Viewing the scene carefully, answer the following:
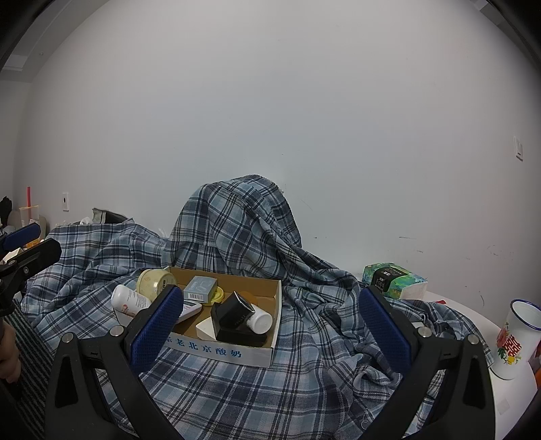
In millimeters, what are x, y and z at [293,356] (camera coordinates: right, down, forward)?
(33, 177, 242)

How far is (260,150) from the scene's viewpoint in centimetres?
50.3

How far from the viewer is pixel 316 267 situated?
0.38 metres

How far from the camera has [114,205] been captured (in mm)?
593

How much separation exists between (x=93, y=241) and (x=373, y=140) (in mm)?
755

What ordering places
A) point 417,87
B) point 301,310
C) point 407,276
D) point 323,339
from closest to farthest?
point 323,339 → point 301,310 → point 407,276 → point 417,87

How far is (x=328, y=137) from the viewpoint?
474 mm

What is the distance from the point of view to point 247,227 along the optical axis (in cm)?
38.2

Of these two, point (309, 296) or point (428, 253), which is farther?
point (428, 253)

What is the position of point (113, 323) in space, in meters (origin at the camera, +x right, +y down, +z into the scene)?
(-0.258, 0.159, 0.242)

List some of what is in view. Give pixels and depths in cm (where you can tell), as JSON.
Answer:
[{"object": "cream jar", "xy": [156, 282], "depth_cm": 28.4}, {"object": "enamel mug", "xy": [516, 340]}, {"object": "green tissue pack", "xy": [394, 276], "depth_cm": 37.6}, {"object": "black box", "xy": [235, 316], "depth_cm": 24.4}]

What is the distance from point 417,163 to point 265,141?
422 millimetres

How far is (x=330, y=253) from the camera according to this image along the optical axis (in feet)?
1.73

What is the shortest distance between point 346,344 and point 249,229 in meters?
0.26

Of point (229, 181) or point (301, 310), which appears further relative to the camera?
point (229, 181)

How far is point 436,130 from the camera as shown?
41.4cm

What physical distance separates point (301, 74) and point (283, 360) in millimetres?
623

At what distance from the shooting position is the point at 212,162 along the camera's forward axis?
52.4 centimetres
